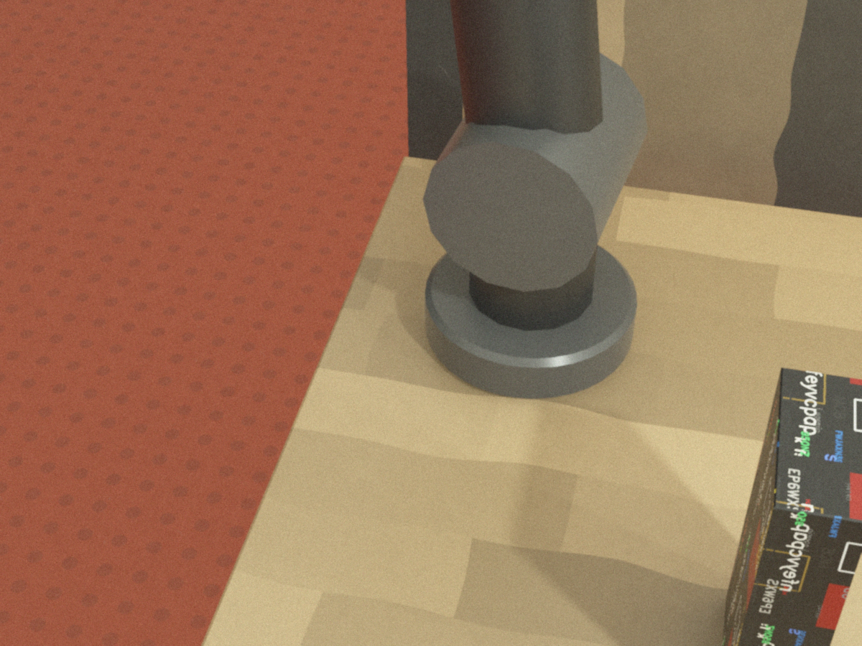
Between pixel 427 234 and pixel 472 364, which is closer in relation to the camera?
pixel 472 364

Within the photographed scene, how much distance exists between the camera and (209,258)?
229.7 centimetres

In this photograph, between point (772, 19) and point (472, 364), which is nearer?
point (472, 364)

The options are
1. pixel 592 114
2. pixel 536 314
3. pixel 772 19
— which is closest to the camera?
pixel 592 114

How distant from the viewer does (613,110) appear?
792mm

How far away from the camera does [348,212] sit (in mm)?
2386

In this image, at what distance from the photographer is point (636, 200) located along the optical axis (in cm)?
100.2

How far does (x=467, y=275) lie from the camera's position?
888mm

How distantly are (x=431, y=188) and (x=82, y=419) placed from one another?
1368mm

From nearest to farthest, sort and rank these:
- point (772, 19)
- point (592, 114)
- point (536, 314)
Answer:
1. point (592, 114)
2. point (536, 314)
3. point (772, 19)

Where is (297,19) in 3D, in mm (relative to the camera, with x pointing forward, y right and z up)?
(2861, -279, 634)

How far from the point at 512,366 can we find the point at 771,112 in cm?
32.2

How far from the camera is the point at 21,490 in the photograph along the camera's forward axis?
1928 mm

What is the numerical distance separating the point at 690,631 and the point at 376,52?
2171mm

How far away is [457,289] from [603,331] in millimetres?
98

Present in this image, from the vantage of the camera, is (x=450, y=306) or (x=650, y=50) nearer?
(x=450, y=306)

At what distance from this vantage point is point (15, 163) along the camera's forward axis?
2.49 meters

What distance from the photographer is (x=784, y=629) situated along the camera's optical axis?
0.62 metres

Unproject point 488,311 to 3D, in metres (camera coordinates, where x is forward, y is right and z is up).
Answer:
(0.856, 0.036, 0.007)

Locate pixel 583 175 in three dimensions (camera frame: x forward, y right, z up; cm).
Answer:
(74.8, 8.3, 8.0)

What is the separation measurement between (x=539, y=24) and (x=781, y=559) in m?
0.30

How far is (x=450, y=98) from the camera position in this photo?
1.06 metres

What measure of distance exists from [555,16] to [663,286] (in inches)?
10.89
